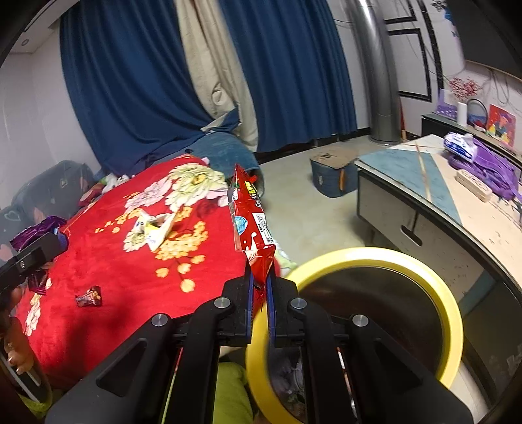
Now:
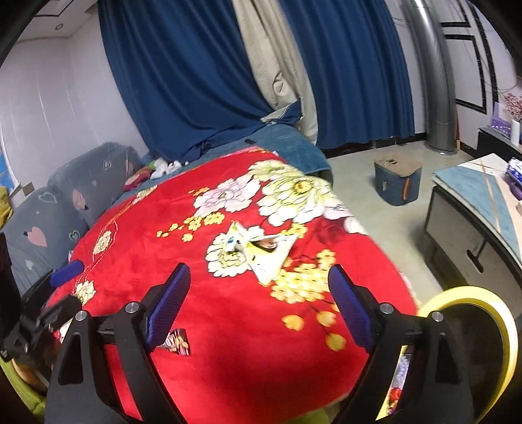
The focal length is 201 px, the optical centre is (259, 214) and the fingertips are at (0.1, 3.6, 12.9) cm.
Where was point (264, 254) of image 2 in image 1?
[154, 229]
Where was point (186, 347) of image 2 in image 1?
[98, 299]
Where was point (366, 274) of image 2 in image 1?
[224, 235]
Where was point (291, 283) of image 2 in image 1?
[170, 248]
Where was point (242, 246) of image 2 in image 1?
[143, 226]
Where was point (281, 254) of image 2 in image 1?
[165, 227]
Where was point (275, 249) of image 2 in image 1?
[162, 225]
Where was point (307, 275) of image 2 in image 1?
[182, 241]
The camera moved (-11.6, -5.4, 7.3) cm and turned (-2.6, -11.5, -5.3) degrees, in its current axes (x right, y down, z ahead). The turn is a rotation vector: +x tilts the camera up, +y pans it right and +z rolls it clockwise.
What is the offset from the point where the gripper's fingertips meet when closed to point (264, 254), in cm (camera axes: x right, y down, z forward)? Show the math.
Match in image 1: (154, 229)
Lens distortion: too large to triangulate
Depth by eye ≈ 25.3 cm
Right of the camera ≈ 0.6 cm
Down from the camera ≈ 5.2 cm
Offset = (right, down, depth) - fingertips = (0.6, 5.2, 25.3) - (0.1, 3.6, 12.9) = (0.5, 1.6, 12.4) cm
Between the fingers? no
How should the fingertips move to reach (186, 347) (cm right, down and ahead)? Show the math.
Match in image 1: (98, 299)
Lens distortion: large, but it mostly cancels out here
With the camera's turn undone = (98, 299) rotated by (2.6, 11.5, 5.3) degrees = (152, 267)
Shift in y = 267 - 347 = -80 px
Pixels from centre = 267 - 214 = 53 px
Depth = (focal length · move down - pixels from centre · move ahead) / shift = (201 · (-5.4) - 53 · 7.3) / (-80) = (-1085.4 - 386.9) / (-80) = -1472.3 / (-80) = 18.4 cm
Right of the camera ≈ -8.6 cm
Down from the camera ≈ 15.5 cm
Offset = (right, down, depth) - fingertips = (-8.6, 15.5, 18.4) - (0.1, 3.6, 12.9) = (-8.7, 11.9, 5.5) cm
Between the fingers? no
